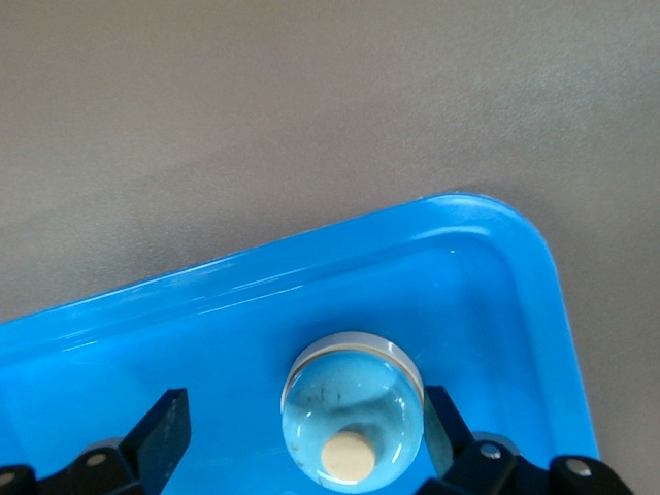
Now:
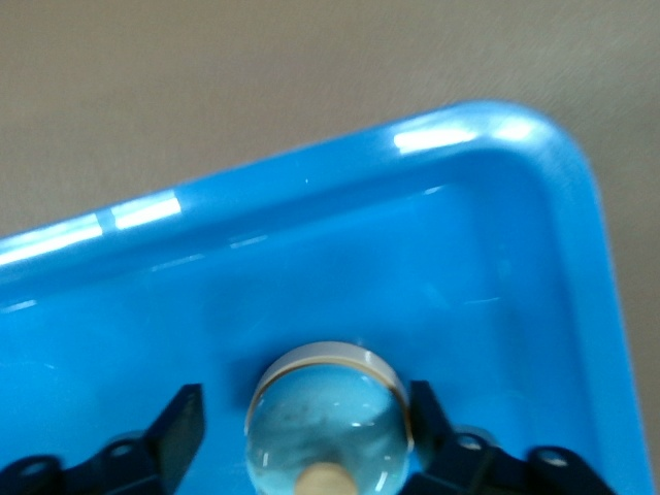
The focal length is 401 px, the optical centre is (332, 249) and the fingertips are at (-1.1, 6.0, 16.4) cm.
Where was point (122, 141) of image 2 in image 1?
[164, 215]
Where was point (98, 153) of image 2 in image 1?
[144, 224]
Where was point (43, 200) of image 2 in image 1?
[103, 261]
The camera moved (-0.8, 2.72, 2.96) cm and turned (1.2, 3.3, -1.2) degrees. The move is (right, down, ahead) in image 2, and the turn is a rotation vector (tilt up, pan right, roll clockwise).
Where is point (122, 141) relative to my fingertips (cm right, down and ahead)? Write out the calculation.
Same point in image 1: (164, 215)
Lens distortion: small
Corrected for the turn = (164, 215) rotated by (-1.2, -3.3, 1.2) degrees = (137, 219)
Disparity in y = 219 - 141 = 78 px
Pixels from centre = 219 - 249 = -30 px
Depth = (focal length × move down - pixels from centre × move ahead) / disparity = (401 × 2.72 - (-30) × 2.96) / 78 = (1090.72 - (-88.8)) / 78 = 1179.52 / 78 = 15.1 cm
Right of the camera = (x - centre x) × depth / focal length = (122 - 332) × 15.1 / 401 = -7.9 cm
Down from the camera = (y - centre y) × depth / focal length = (141 - 249) × 15.1 / 401 = -4.1 cm
From the fingertips = (right, down, depth) - fingertips = (-7.9, -4.1, 15.1) - (-1.1, 6.0, 16.4) = (-6.8, -10.1, -1.3) cm
Would closing now pinch that exact spot? no
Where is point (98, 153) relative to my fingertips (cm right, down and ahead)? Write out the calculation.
Same point in image 1: (144, 224)
Lens distortion: small
Corrected for the turn = (144, 224) rotated by (-1.2, -3.3, 1.2) degrees = (116, 228)
Disparity in y = 228 - 153 = 75 px
Pixels from centre = 228 - 249 = -21 px
Depth = (focal length × move down - pixels from centre × move ahead) / disparity = (401 × 2.72 - (-21) × 2.96) / 75 = (1090.72 - (-62.16)) / 75 = 1152.88 / 75 = 15.4 cm
Right of the camera = (x - centre x) × depth / focal length = (98 - 332) × 15.4 / 401 = -9.0 cm
Down from the camera = (y - centre y) × depth / focal length = (153 - 249) × 15.4 / 401 = -3.7 cm
From the fingertips = (right, down, depth) - fingertips = (-9.0, -3.7, 15.4) - (-1.1, 6.0, 16.4) = (-7.9, -9.7, -1.0) cm
Would closing now pinch that exact spot? no
